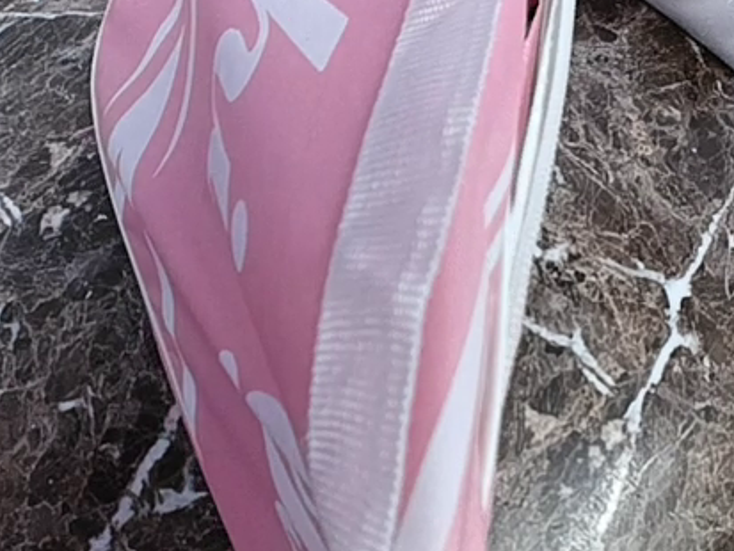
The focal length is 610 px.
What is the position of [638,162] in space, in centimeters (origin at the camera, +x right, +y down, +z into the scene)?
(14.5, -6.2, 30.2)

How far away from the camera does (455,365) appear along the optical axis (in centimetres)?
6.5

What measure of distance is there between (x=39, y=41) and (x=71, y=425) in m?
0.21

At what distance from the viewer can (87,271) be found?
236 mm

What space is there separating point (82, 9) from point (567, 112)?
0.28 m

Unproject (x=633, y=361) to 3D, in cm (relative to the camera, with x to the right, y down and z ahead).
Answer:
(11.8, 3.8, 25.2)

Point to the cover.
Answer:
(324,237)

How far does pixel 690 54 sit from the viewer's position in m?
0.35

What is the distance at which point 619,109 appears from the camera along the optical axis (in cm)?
31.8

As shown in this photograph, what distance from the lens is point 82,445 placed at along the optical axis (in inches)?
8.15

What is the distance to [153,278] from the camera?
0.22 meters

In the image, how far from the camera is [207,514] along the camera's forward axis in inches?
8.01

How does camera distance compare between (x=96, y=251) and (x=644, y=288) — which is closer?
(x=96, y=251)

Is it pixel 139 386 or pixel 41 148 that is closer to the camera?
pixel 139 386

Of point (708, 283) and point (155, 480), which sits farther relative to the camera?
point (708, 283)

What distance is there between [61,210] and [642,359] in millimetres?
267

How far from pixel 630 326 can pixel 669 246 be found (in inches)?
2.18

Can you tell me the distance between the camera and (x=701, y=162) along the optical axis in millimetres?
311
